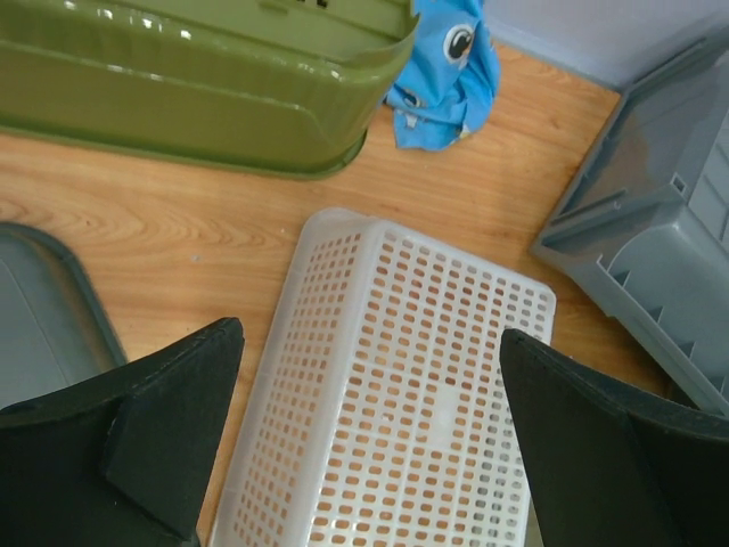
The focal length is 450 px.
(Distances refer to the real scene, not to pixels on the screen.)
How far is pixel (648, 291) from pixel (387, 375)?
Just about 27.1 cm.
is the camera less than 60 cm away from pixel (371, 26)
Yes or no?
yes
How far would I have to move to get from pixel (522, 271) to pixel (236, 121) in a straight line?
Best guess: 35.7 cm.
